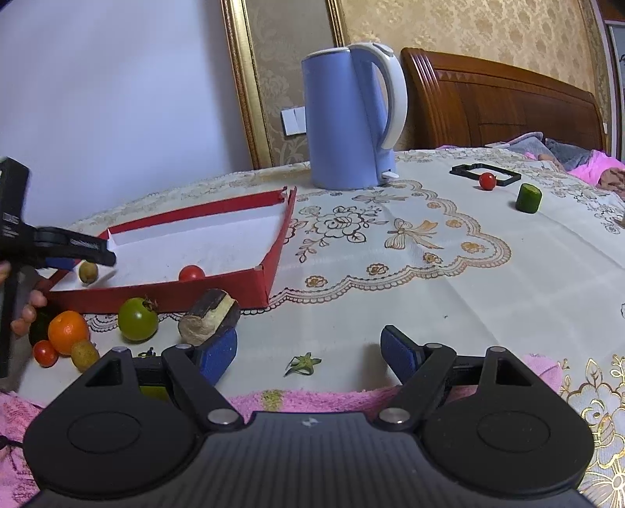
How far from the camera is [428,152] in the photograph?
0.625 meters

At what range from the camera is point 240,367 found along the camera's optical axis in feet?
0.554

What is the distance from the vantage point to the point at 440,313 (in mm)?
178

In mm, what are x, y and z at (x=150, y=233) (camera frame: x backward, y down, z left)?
(-389, -39, 235)

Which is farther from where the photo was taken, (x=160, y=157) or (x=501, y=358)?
(x=160, y=157)

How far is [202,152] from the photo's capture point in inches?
37.16

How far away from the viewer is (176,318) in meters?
0.221

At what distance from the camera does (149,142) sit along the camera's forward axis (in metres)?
0.877

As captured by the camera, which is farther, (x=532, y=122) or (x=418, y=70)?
(x=532, y=122)

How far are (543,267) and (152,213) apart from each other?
0.631m

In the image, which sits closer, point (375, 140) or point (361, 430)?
point (361, 430)

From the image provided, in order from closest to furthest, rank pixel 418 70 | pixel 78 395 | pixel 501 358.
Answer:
1. pixel 78 395
2. pixel 501 358
3. pixel 418 70

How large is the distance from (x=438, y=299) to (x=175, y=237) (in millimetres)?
333

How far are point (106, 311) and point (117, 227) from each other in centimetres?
21.6

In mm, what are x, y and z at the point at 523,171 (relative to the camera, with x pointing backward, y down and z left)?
(-432, -170, -412)

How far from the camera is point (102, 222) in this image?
57.8cm

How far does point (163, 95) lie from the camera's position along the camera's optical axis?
819 millimetres

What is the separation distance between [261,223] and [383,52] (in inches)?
11.29

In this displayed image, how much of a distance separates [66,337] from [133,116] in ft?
3.170

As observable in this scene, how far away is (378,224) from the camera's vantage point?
12.18 inches

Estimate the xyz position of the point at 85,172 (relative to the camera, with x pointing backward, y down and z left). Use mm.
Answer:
(-847, -339, 861)

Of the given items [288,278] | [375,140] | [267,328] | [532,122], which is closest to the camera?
[267,328]

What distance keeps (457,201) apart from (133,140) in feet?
3.409
